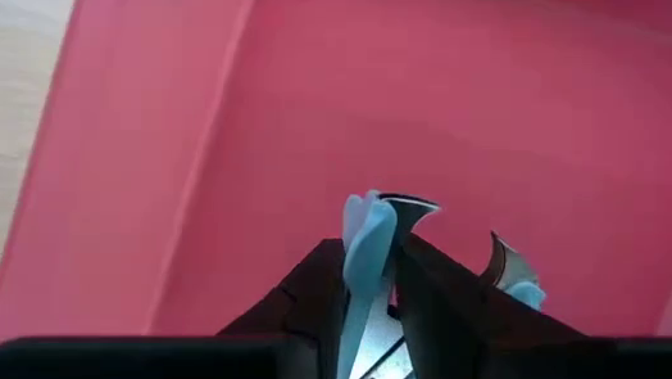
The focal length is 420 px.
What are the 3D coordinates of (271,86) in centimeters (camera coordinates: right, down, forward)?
(-2.3, -3.6, 14.5)

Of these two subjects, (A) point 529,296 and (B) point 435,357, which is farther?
(A) point 529,296

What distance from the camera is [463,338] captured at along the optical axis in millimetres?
64

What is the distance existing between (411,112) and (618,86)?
0.219 feet

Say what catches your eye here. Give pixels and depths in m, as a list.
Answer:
- remover (367,239): 0.095 m

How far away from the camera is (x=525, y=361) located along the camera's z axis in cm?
4.8

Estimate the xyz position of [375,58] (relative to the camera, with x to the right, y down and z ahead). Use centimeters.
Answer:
(1.3, -4.5, 14.1)

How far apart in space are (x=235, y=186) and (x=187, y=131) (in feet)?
0.09

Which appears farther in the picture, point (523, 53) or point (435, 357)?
point (523, 53)

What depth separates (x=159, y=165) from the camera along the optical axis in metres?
0.15

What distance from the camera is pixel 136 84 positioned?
0.15 meters

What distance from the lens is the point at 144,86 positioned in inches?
5.76

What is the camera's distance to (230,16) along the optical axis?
143 mm

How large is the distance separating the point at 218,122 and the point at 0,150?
8.8cm

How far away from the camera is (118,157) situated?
0.15m

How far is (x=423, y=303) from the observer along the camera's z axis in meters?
0.08

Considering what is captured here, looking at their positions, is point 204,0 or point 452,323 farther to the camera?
point 204,0

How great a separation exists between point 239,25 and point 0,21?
97mm
